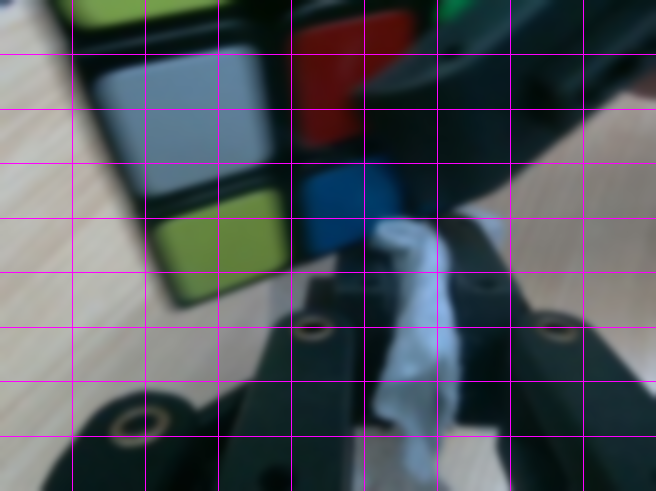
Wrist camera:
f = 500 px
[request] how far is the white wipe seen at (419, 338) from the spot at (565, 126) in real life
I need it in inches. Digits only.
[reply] 1.8
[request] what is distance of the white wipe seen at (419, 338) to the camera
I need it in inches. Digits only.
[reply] 3.4
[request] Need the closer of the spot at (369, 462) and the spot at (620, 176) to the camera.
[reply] spot at (369, 462)
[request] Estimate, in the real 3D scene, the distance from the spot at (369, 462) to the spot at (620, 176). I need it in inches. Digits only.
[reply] 8.1
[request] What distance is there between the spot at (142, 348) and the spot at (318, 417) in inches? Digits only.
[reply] 6.2
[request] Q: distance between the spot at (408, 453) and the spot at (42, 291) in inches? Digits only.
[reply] 7.6
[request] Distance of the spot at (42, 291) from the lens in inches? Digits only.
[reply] 8.8
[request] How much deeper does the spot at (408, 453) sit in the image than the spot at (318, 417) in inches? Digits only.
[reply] 1.1
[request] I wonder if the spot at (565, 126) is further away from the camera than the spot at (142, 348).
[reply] No.
